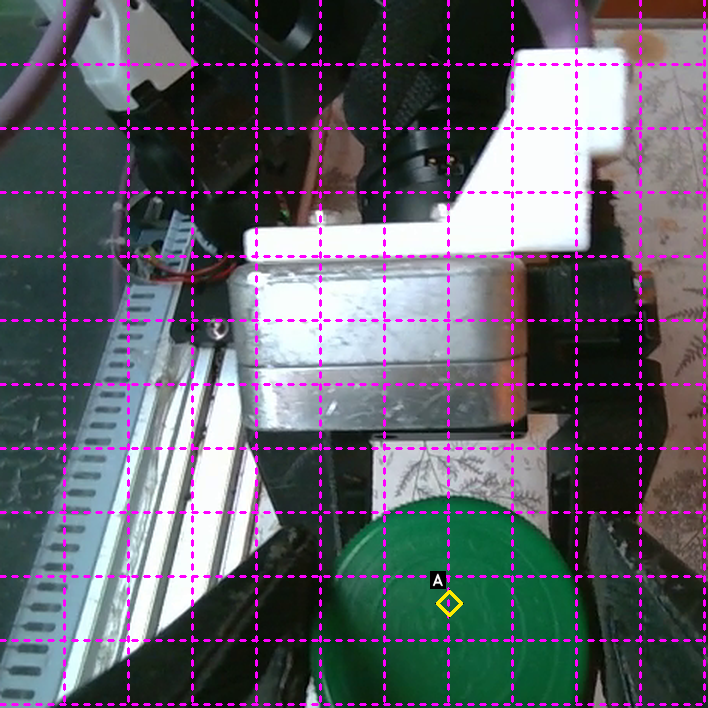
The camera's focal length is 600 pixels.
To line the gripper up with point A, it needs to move 0.1 cm to the left.
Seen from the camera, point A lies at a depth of 8.2 cm.
